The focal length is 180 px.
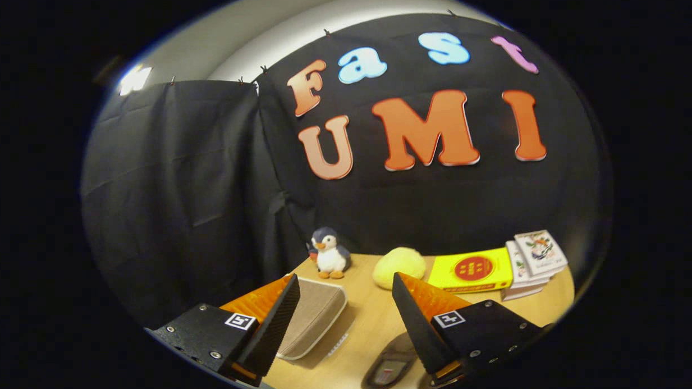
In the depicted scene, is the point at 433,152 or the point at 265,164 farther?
the point at 265,164

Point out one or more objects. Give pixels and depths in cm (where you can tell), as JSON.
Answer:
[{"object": "storage box", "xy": [314, 317], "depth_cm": 28.4}, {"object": "dark shoe", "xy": [390, 367]}, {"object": "flat yellow box", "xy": [472, 270], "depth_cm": 41.3}, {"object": "light wooden table", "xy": [370, 323], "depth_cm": 38.2}, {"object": "small penguin plush toy", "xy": [330, 253], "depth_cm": 66.8}]

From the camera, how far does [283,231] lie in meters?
1.07

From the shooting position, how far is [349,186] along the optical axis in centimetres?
88.0

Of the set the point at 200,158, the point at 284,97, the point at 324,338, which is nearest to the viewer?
the point at 324,338

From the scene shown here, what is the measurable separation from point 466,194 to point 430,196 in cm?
14.8

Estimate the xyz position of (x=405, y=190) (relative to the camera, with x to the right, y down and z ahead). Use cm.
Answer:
(24.5, -2.2, 73.1)

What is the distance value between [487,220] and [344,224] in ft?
2.30

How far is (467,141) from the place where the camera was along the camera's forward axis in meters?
0.53

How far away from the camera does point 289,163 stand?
1051 mm

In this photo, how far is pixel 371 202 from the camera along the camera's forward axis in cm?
83.7

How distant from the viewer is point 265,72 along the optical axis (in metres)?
0.99

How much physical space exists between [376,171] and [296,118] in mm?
580

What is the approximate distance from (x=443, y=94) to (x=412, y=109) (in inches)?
5.83

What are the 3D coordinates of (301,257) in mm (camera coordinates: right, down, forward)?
(-294, 474, 1127)

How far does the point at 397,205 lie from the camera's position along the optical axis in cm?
77.0

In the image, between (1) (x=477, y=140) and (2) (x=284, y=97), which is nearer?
(1) (x=477, y=140)

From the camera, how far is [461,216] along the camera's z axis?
0.62 m
